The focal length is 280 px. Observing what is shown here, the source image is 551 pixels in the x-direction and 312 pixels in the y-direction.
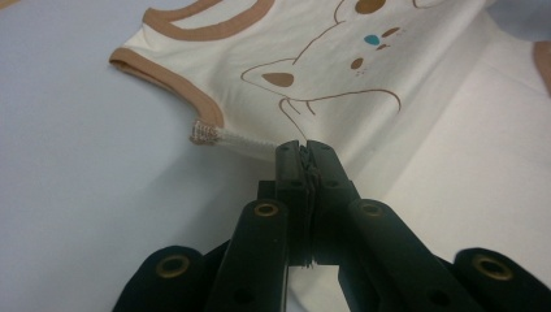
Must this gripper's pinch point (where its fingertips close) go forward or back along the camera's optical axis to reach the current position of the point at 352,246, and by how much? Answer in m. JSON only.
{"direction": "back", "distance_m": 0.045}

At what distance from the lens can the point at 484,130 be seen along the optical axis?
199mm

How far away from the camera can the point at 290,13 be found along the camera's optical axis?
9.32 inches

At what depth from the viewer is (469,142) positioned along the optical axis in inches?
7.65

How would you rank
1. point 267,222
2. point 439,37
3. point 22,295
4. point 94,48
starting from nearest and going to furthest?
point 267,222 < point 22,295 < point 439,37 < point 94,48

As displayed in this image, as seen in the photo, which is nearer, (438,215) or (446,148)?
(438,215)

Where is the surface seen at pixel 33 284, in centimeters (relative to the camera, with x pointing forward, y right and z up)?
(14.5, -12.5, -6.6)

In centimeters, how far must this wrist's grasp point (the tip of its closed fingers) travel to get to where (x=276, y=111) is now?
7.0

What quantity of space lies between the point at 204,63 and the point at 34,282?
0.17 meters

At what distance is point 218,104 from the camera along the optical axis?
0.19 meters

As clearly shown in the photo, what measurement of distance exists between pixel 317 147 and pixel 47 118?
18.9 centimetres

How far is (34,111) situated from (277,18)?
0.629 ft

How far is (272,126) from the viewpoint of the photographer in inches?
6.60

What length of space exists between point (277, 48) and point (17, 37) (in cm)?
20.4

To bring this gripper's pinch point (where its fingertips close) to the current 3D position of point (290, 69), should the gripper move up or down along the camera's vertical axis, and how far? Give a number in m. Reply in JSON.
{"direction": "up", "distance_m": 0.070}

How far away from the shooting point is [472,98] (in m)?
0.21

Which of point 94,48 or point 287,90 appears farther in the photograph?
point 94,48

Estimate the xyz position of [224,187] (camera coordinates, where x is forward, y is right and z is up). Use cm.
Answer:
(17.3, -3.1, -1.9)

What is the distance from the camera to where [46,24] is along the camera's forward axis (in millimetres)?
227

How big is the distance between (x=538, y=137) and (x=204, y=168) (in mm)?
234

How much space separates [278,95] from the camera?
185 mm

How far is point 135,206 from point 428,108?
20.8cm

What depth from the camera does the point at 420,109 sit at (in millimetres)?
205

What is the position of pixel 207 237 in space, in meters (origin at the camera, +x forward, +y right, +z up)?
(0.159, -0.039, -0.046)

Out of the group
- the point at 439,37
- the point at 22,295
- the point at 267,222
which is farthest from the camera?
the point at 439,37

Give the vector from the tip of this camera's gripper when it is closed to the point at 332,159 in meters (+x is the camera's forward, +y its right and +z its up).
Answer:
(-0.014, 0.010, 0.006)

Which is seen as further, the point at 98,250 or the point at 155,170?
the point at 155,170
